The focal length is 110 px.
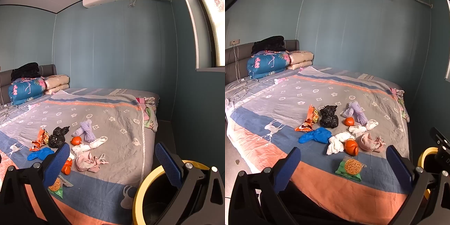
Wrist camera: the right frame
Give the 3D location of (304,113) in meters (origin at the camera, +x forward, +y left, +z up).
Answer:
(0.550, 0.176, -0.005)

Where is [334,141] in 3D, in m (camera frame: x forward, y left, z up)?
(0.366, 0.010, -0.101)

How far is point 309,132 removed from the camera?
1.270ft

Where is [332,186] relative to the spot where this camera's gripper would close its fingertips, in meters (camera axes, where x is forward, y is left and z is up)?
(0.108, 0.022, -0.158)

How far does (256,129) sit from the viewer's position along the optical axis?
1.251 feet

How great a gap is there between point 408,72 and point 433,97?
0.748 meters

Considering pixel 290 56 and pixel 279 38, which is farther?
pixel 290 56

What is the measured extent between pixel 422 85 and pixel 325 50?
1.851m

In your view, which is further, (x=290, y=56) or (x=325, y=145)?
(x=290, y=56)

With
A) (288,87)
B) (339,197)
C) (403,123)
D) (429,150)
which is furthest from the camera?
(288,87)

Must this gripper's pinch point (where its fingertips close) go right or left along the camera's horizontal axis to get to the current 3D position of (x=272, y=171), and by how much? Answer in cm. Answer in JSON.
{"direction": "left", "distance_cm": 5.9}

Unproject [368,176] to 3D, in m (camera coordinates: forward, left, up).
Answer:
(0.273, -0.091, -0.195)

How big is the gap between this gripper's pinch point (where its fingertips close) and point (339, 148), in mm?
238

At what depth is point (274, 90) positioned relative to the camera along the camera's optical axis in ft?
2.560

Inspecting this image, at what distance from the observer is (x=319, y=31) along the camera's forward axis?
1.706m

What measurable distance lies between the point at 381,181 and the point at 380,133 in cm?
24.3

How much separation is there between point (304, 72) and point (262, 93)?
545 millimetres

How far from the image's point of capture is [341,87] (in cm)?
86.4

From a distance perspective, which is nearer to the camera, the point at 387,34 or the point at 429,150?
the point at 429,150

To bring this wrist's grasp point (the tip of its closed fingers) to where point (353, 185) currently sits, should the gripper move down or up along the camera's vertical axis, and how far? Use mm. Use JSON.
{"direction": "down", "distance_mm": 162}

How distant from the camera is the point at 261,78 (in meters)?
1.161

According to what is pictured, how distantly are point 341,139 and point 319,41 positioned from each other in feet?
7.043

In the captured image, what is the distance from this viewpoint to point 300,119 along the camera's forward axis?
0.501 metres

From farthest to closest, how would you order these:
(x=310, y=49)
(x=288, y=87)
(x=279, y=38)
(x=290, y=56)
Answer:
(x=310, y=49), (x=290, y=56), (x=279, y=38), (x=288, y=87)

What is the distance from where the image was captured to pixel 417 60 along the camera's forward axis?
1.178 m

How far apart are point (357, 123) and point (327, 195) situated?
1.205 feet

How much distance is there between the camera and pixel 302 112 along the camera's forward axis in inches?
21.94
